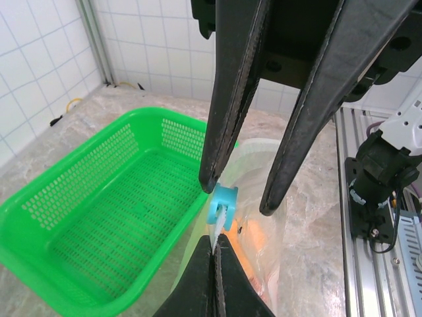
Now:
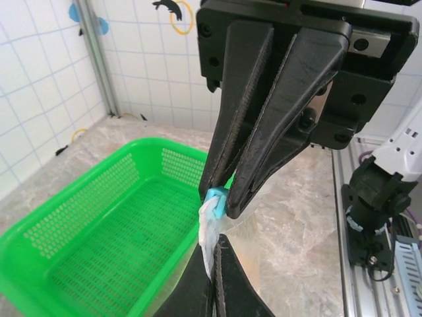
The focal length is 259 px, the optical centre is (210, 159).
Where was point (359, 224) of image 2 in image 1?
[362, 198]
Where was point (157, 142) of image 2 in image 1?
[156, 112]
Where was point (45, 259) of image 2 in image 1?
[46, 230]
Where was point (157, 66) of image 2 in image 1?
[155, 30]
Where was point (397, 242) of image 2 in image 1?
[399, 215]
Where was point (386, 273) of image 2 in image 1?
[387, 245]
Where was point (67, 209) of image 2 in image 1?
[65, 180]
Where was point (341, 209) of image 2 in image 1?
[345, 182]
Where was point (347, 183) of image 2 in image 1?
[353, 157]
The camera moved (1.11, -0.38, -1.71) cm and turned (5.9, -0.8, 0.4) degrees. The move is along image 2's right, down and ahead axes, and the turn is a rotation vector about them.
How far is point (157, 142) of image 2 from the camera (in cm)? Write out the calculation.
Same point in image 1: (156, 112)
Lens distortion: small
With the camera's turn undone = (156, 112) rotated by (-5.9, 0.8, -0.4) degrees = (160, 140)
Disparity in x = 160 - 157 = 3 px, too small to triangulate
Estimated depth ≈ 57.9 cm
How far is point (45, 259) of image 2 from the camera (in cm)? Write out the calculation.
Same point in image 1: (46, 230)
Lens distortion: small
With the camera's turn undone = (46, 230) rotated by (-5.9, 0.8, -0.4) degrees = (46, 260)
Disparity in x = 46 - 45 = 1 px, too small to triangulate
Estimated depth ≈ 44.4 cm
